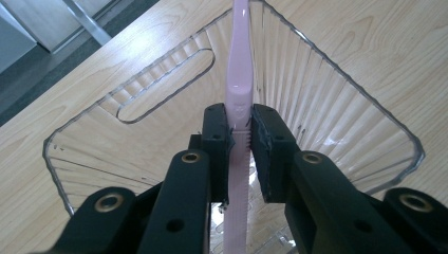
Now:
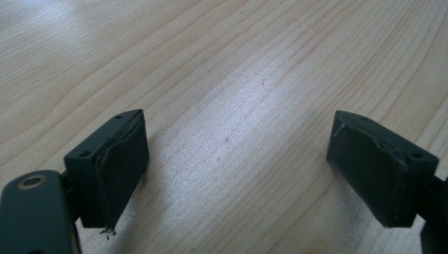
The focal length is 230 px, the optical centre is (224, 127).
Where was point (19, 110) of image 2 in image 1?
out of view
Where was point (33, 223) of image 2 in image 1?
on the gripper
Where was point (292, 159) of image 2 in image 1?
out of view
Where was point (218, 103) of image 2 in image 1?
out of view
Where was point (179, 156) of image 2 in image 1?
out of view
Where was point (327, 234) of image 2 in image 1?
out of view
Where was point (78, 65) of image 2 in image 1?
out of view
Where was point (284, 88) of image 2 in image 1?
out of view
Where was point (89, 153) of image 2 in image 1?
on the gripper
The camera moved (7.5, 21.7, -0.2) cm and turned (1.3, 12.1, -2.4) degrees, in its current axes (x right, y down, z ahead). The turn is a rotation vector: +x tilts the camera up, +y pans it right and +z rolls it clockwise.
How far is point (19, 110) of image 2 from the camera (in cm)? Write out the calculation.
In image 1: out of view, so can't triangulate
Estimated depth ≈ 11.1 cm
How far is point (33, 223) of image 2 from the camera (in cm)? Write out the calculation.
In image 1: it moves with the camera, so can't triangulate
Estimated depth ≈ 4.9 cm
